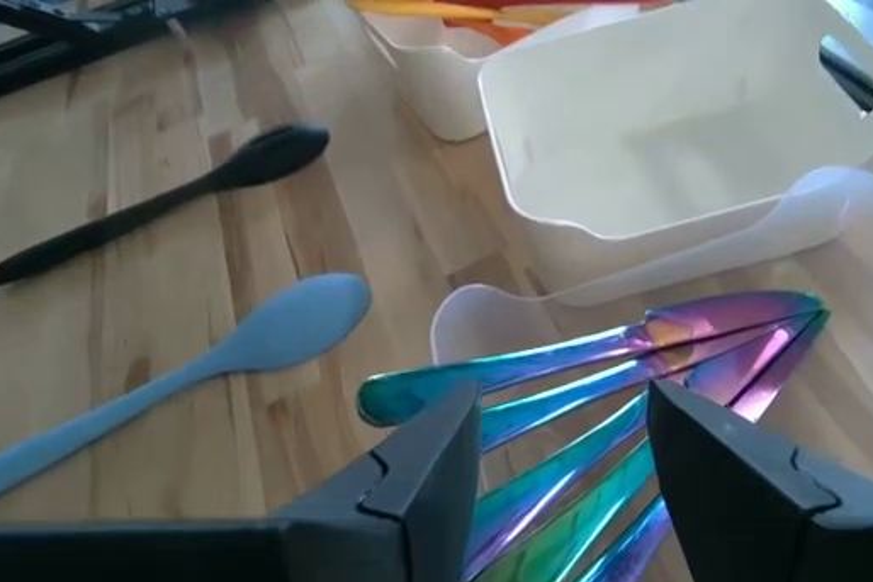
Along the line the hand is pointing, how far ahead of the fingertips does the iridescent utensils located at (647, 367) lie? Around 11.2 cm.
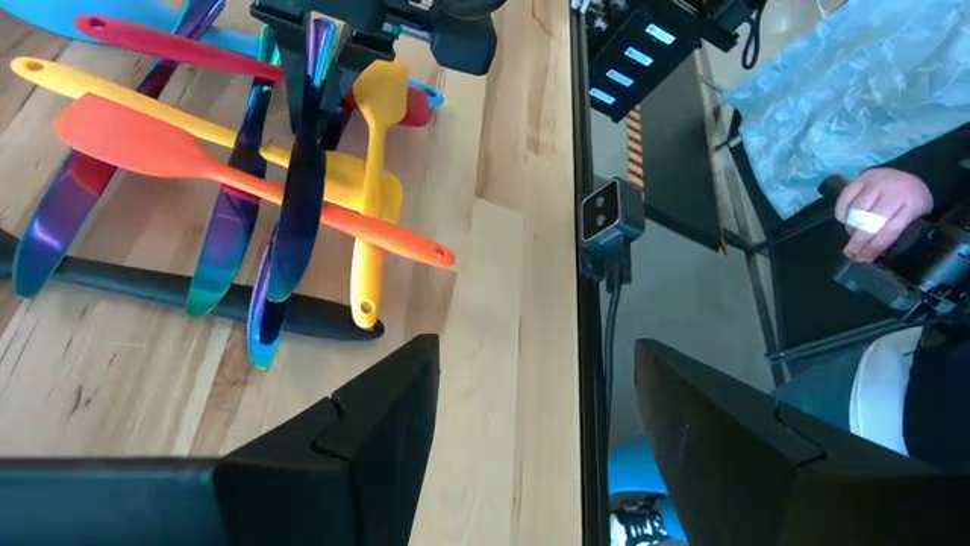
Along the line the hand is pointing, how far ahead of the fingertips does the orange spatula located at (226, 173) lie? Around 16.3 cm.
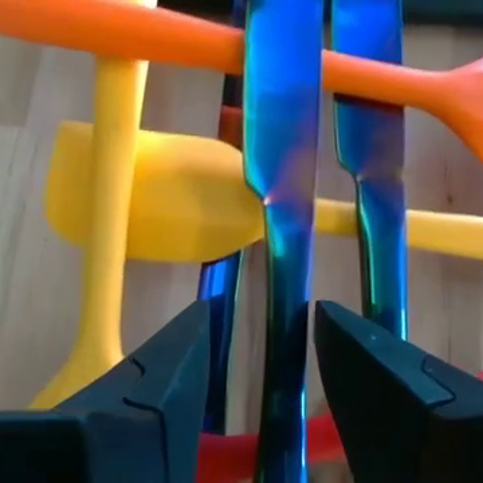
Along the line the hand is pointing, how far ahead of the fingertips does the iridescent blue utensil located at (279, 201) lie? Around 0.8 cm.
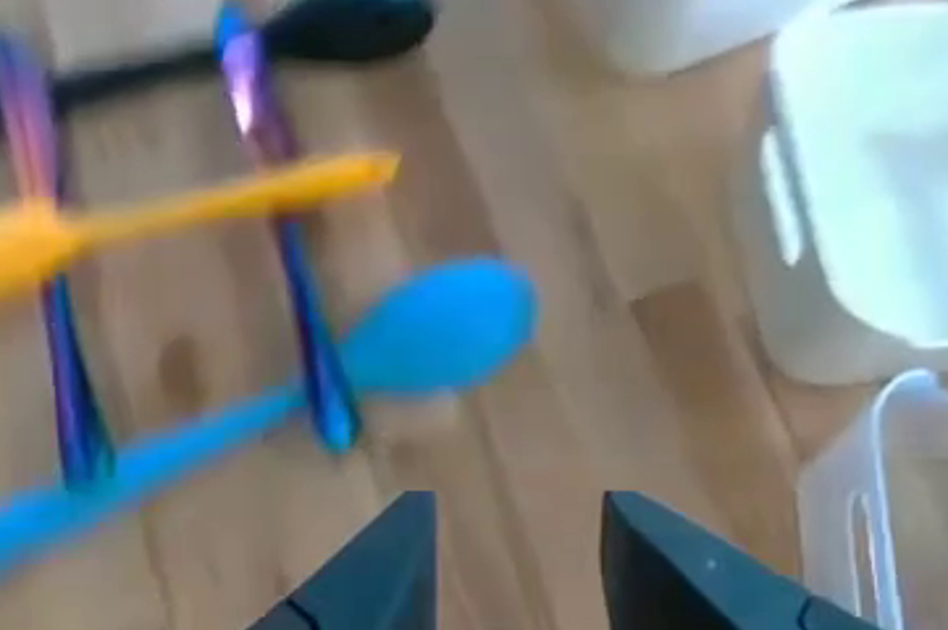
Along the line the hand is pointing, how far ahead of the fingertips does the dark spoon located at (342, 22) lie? Around 35.4 cm.
